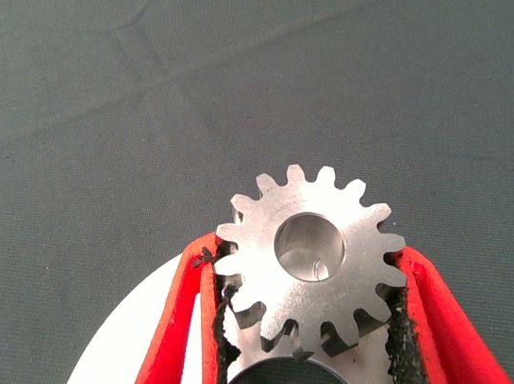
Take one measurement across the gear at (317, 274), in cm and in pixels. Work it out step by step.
Physical size ≈ 3.8 cm
Endpoints: (279, 186), (349, 347)
Size in pixels = √((349 − 279)² + (347 − 186)²) = 176 px
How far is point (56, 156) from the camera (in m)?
0.162
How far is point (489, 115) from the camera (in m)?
0.176
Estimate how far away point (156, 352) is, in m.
0.063
